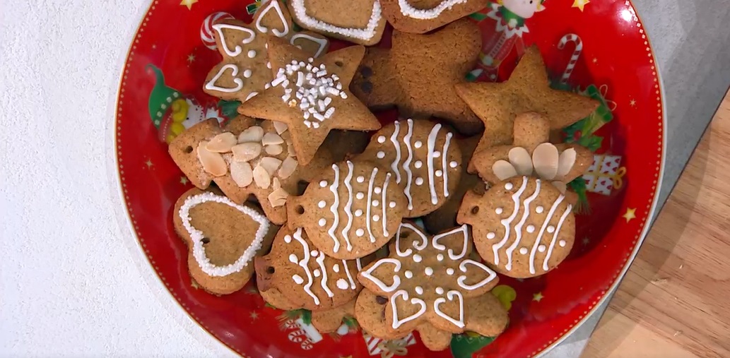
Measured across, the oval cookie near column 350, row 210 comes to 1.9 in.
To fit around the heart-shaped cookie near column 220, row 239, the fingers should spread 2.3 in.
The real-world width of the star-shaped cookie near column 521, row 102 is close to 2.5 in.
